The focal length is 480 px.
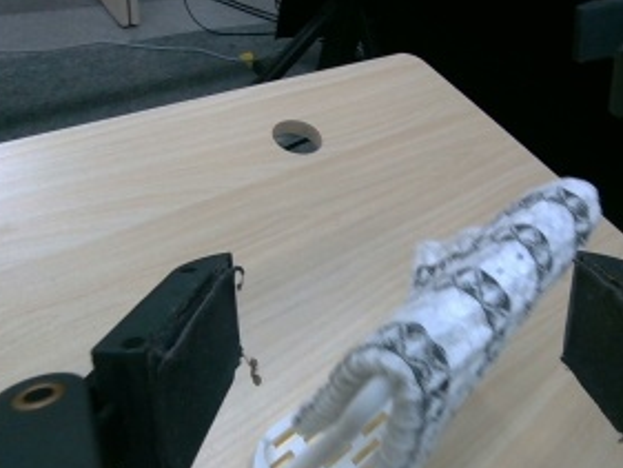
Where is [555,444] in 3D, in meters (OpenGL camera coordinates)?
(0.177, -0.153, -0.326)

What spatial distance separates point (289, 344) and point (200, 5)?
1699 millimetres

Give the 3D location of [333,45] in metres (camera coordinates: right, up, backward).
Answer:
(0.071, 0.573, -1.479)

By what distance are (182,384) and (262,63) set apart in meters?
1.646

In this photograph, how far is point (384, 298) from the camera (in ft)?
1.243

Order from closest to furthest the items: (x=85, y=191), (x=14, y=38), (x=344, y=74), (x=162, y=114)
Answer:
1. (x=85, y=191)
2. (x=162, y=114)
3. (x=344, y=74)
4. (x=14, y=38)

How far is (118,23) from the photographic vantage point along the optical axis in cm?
158.3

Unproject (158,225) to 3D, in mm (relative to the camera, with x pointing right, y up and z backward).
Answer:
(-115, 6, -382)

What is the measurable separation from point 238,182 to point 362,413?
1.038 ft

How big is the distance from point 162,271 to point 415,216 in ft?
0.735

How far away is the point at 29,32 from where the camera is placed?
146.9cm

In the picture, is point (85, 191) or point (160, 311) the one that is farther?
point (85, 191)

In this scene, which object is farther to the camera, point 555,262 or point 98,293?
point 98,293

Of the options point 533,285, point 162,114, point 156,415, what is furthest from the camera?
point 162,114

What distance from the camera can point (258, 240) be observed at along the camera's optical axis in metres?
0.392

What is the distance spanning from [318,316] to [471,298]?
8.72 inches

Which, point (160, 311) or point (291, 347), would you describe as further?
point (291, 347)

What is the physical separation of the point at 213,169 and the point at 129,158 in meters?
0.067

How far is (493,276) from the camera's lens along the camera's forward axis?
0.152 metres

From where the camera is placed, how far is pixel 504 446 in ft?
1.048

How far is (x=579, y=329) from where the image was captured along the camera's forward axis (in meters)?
0.089

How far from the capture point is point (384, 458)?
0.142 m

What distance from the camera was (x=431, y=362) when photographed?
0.130 m
